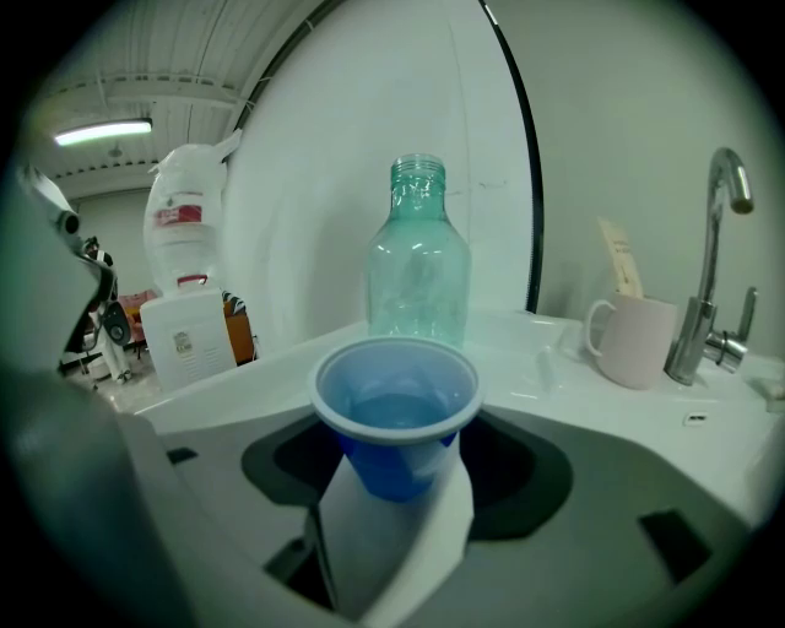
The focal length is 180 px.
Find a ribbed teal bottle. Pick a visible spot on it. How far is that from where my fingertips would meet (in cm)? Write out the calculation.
Where the fingertips would meet: pixel (384, 398), depth ≈ 10.7 cm
Ribbed teal bottle: pixel (420, 264), depth ≈ 18.2 cm
Ahead = object depth − fingertip depth = 18.2 − 10.7 = 7.5 cm
Right of the fingertips ≈ 3.1 cm
Down from the fingertips ≈ -10.1 cm
Distance = √(ahead² + right² + down²) = √(7.5² + 3.1² + (-10.1)²) = 13.0 cm
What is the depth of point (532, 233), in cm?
22.1
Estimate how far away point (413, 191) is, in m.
0.180
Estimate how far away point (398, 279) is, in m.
0.198
